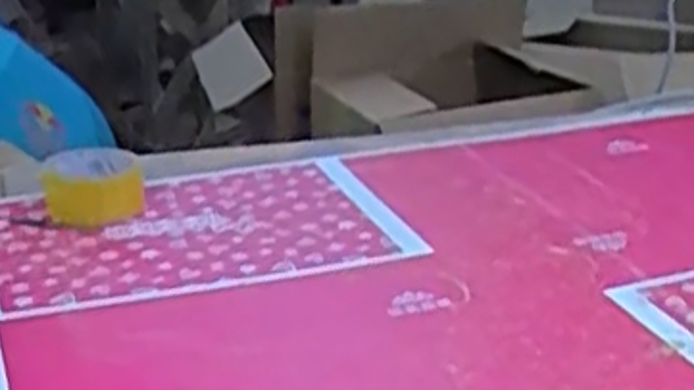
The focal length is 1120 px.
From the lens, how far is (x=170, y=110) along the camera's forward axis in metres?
2.832

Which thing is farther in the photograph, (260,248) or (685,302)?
(260,248)

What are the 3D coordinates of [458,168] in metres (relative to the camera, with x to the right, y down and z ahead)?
(0.127, -0.031, 1.268)

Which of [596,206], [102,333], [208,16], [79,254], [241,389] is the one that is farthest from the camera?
[208,16]

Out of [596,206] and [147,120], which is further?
[147,120]

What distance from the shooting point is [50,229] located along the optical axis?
1.113m

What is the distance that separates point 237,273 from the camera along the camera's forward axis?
1029 mm

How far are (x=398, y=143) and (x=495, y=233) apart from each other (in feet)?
1.036

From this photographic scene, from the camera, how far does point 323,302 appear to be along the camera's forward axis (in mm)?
975

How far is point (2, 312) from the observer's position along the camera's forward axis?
0.939m

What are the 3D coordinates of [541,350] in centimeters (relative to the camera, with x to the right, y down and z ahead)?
(15.9, 12.7, 90.3)

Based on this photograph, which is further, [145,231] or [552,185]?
[552,185]

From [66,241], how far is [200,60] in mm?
1060

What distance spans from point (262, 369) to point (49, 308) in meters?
0.219

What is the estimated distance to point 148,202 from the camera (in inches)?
45.18

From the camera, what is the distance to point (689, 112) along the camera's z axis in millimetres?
1446

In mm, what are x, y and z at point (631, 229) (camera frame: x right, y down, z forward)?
(281, 34, 1089)

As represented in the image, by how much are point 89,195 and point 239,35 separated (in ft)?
3.399

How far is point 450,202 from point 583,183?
0.556 ft

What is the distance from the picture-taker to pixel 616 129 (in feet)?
4.583

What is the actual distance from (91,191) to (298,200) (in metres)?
0.207

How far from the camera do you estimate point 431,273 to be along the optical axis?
3.278 feet

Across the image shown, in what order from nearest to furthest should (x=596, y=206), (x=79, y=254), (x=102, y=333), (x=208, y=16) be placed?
(x=102, y=333), (x=79, y=254), (x=596, y=206), (x=208, y=16)
